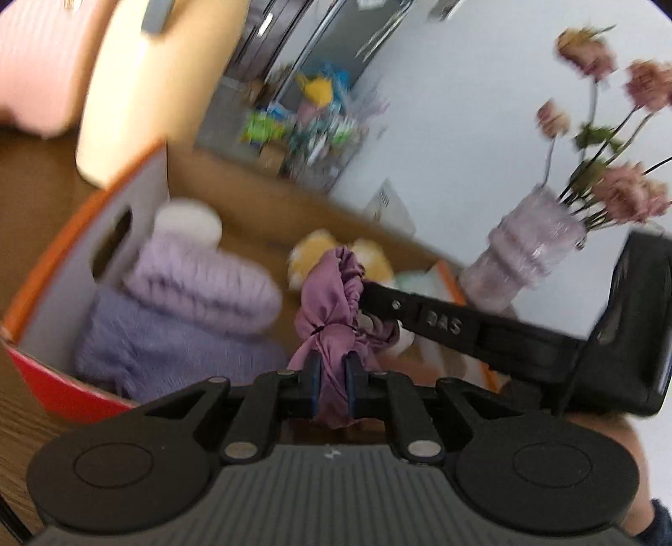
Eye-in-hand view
The estimated depth of pixel (286,164) from the camera is 206 cm.
The segment joining pixel (310,14) and pixel (286,164) has a length of 278 cm.
The distance between the camera and pixel (401,453) comes out to 6 cm.
Between pixel (470,377) and pixel (154,67), the one closer to the camera is pixel (154,67).
Relative to the camera, pixel (593,227) sits at a depth of 38 cm.
The z-distance from the camera to pixel (515,169) is 78 cm.
